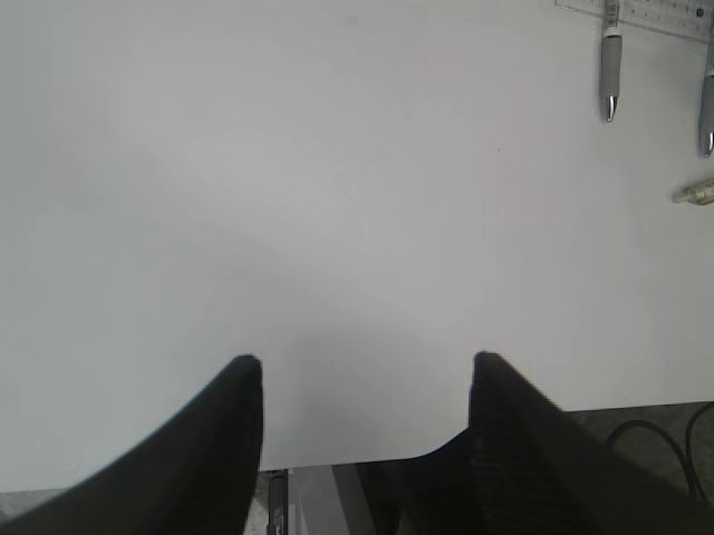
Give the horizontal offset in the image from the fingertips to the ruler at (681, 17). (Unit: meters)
right by 0.217m
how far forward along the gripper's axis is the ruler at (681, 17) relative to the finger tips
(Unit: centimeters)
roughly 31.0cm
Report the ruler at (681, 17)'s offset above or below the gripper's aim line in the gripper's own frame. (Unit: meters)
up by 0.085m
